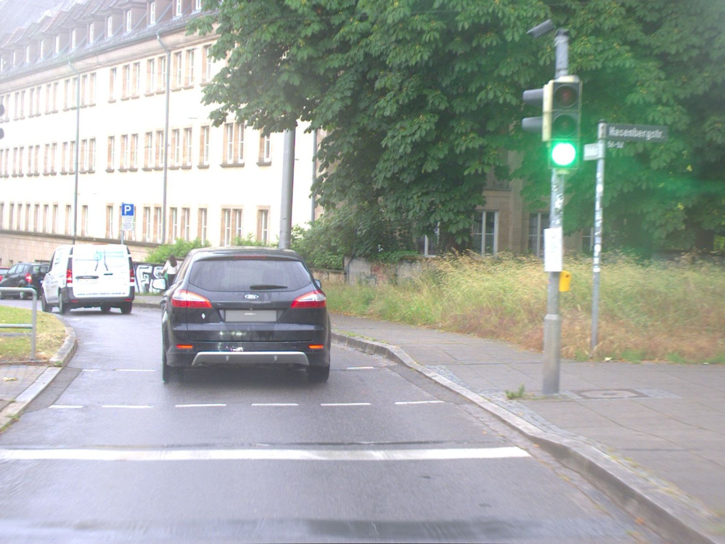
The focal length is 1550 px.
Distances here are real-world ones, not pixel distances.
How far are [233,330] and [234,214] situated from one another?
183ft

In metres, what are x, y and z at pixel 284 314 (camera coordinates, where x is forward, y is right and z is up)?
(15.65, -0.78, -0.42)

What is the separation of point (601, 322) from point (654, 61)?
1245cm

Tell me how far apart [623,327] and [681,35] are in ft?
40.9

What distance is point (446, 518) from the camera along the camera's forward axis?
347 inches

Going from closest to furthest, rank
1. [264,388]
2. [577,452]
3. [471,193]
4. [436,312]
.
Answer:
[577,452], [264,388], [436,312], [471,193]

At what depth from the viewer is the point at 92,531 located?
322 inches

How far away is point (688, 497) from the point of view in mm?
8635

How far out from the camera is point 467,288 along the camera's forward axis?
99.9 ft

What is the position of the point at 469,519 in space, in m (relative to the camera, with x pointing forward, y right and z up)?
(8.90, 0.61, -1.41)

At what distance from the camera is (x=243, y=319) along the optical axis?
1556 cm

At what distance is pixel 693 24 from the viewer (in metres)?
30.5

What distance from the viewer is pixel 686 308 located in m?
20.4

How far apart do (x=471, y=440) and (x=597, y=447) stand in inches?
66.8

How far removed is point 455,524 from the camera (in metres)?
8.63

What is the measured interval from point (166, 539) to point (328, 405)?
702 cm

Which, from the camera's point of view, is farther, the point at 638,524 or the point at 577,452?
the point at 577,452

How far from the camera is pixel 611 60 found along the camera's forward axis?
29.3 meters

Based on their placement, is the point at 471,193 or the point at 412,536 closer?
the point at 412,536

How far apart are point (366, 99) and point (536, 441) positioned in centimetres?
2341

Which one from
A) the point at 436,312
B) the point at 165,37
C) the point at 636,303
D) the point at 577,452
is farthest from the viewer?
the point at 165,37

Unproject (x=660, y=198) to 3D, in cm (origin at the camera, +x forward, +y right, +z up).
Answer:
(3064, 589, 144)

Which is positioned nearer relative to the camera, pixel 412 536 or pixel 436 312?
pixel 412 536
